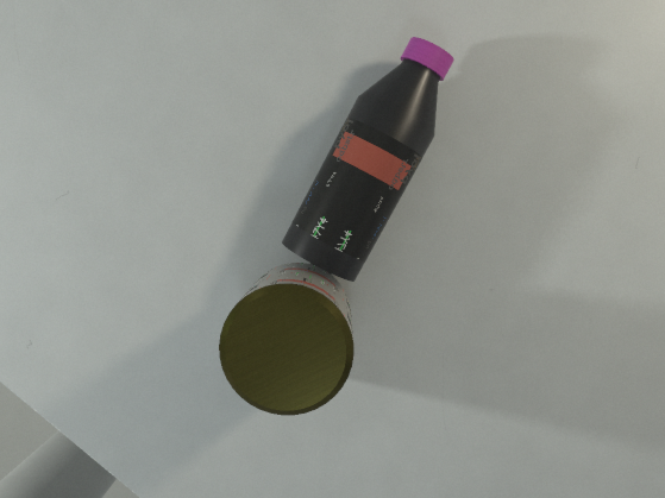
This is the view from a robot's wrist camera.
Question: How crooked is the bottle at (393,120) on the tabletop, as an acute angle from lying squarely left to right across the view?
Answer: 62°

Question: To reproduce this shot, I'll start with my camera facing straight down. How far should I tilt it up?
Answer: 5°

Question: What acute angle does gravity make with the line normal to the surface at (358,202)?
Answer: 9°

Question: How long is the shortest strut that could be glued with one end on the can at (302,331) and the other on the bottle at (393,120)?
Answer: 0.2 inches

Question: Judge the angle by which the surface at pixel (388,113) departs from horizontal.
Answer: 12°

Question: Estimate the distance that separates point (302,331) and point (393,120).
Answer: 5.4 inches

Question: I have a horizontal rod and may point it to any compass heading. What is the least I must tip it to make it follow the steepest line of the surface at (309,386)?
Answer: 0°

